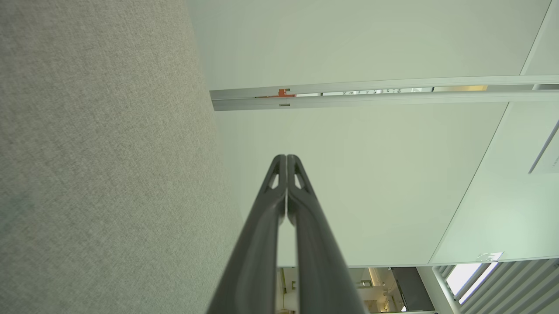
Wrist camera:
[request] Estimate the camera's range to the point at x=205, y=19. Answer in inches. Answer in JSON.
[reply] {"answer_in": 22.7}
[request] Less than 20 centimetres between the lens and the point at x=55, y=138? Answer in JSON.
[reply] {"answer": true}
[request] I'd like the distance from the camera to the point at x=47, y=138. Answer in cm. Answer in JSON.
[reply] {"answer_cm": 12.3}
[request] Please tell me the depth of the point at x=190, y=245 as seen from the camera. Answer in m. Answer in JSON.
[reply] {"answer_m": 0.279}
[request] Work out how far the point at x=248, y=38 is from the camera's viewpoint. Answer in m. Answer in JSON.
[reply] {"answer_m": 0.592}
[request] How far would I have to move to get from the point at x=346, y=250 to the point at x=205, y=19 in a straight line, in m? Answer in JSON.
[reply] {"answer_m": 1.126}
